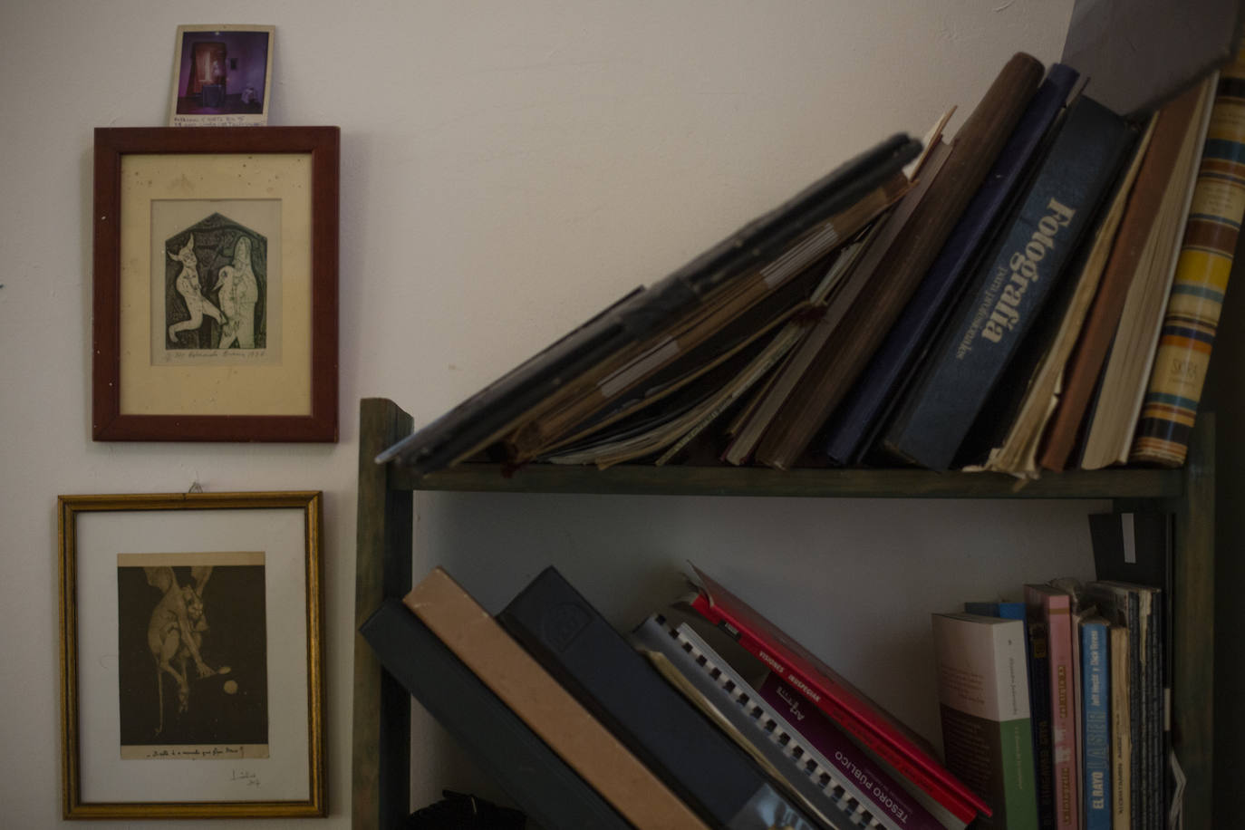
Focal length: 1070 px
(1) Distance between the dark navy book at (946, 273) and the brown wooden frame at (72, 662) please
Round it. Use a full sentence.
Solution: The actual distance between the dark navy book at (946, 273) and the brown wooden frame at (72, 662) is close to 83 cm.
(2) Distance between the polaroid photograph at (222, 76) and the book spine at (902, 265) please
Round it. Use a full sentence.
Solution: The actual distance between the polaroid photograph at (222, 76) and the book spine at (902, 265) is close to 65 cm.
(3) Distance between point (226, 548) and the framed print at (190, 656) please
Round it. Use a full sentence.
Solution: The actual distance between point (226, 548) and the framed print at (190, 656) is close to 10 cm.
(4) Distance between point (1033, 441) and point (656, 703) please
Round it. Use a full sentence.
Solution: The actual distance between point (1033, 441) and point (656, 703) is close to 32 cm.
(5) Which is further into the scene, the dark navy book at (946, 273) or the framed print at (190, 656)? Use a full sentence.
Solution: Of the dark navy book at (946, 273) and the framed print at (190, 656), the camera is farther from the framed print.
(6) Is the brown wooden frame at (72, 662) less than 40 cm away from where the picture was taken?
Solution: no
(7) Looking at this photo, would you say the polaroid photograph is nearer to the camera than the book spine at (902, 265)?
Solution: no
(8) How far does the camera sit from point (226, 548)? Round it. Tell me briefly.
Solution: In camera coordinates, point (226, 548) has a depth of 97 cm.
